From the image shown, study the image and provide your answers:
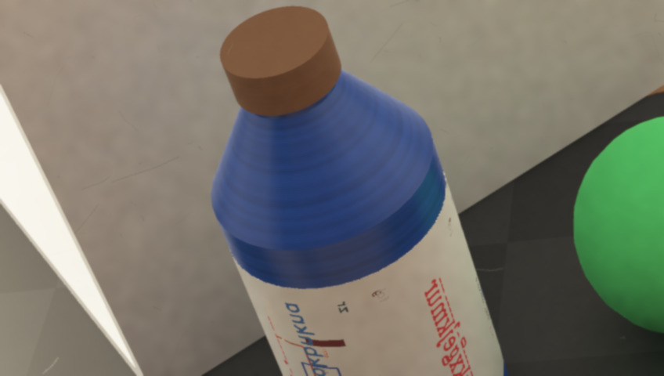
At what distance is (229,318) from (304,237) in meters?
0.129

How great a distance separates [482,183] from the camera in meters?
0.691

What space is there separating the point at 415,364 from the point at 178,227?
0.334 ft

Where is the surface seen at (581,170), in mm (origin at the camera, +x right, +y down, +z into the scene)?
(85, -6, 692)

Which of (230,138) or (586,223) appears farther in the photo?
(586,223)

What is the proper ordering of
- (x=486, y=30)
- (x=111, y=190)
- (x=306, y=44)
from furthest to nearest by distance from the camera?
(x=486, y=30)
(x=111, y=190)
(x=306, y=44)

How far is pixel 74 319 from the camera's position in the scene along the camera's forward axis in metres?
0.707

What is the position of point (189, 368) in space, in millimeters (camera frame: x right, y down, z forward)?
(-47, 59, 663)

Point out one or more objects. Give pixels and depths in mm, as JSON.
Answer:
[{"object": "bottle", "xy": [342, 215], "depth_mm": 537}]

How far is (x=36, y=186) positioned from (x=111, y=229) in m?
0.143

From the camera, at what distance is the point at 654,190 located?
0.581m

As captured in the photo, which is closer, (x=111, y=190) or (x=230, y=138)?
(x=230, y=138)

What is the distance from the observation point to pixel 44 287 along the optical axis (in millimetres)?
724

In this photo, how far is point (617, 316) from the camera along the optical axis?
0.636 m

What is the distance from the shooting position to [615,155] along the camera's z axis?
1.958 ft

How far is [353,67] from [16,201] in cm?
17.4

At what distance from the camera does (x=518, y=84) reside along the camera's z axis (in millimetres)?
677

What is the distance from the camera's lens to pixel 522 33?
0.667m
